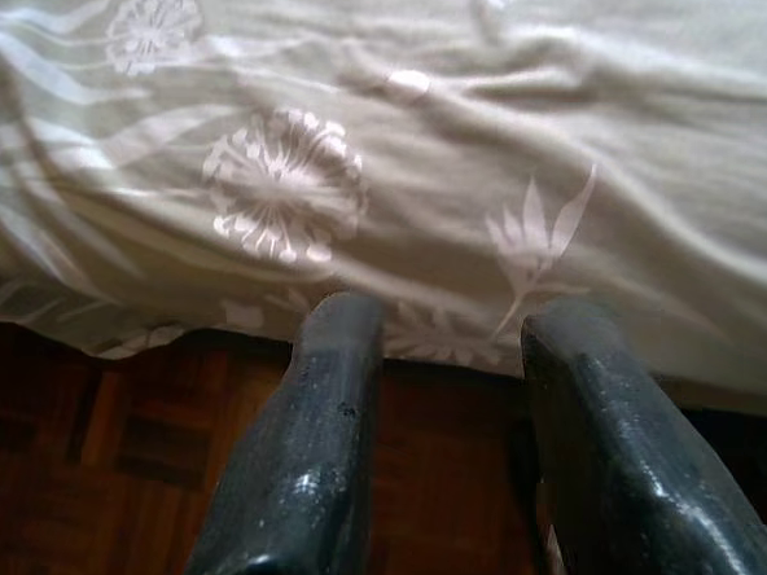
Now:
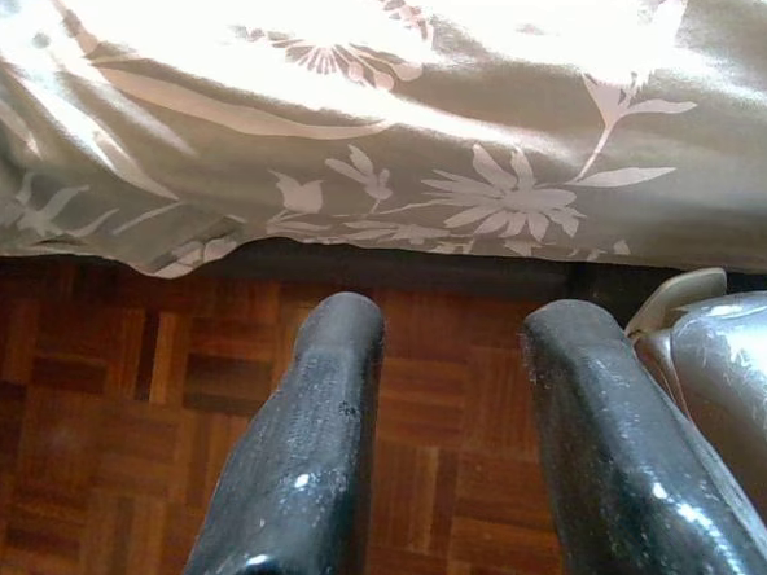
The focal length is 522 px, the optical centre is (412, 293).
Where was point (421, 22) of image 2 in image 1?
[359, 193]
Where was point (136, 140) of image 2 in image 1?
[87, 257]
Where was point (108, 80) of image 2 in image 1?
[65, 203]
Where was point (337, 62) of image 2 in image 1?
[281, 216]
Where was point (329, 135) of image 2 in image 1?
[269, 277]
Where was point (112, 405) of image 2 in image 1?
[38, 465]
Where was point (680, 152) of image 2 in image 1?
hidden
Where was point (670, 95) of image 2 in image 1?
[569, 279]
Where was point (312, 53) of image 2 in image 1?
[259, 206]
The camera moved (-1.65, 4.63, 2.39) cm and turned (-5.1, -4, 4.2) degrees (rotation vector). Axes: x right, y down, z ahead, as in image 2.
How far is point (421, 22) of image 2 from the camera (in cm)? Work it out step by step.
Match in image 1: (359, 193)
Lens distortion: small
With the camera's turn undone = (359, 193) rotated by (5.1, 4, -4.2) degrees = (386, 147)
Shift in y = 147 - 22 = 125 px
Pixels from centre = 147 - 293 = -146 px
Depth = (focal length * move down - pixels from centre * move ahead) / shift = (522 * 4.63 - (-146) * 2.39) / 125 = (2416.86 - (-348.94)) / 125 = 2765.8 / 125 = 22.1 cm
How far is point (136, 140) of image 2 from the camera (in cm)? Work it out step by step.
Match in image 1: (87, 257)
Lens distortion: small
With the camera's turn undone = (87, 257) rotated by (5.1, 4, -4.2) degrees = (130, 234)
Shift in y = 234 - 140 = 94 px
Pixels from centre = 234 - 293 = -59 px
Depth = (focal length * move down - pixels from centre * move ahead) / shift = (522 * 4.63 - (-59) * 2.39) / 94 = (2416.86 - (-141.01)) / 94 = 2557.87 / 94 = 27.2 cm
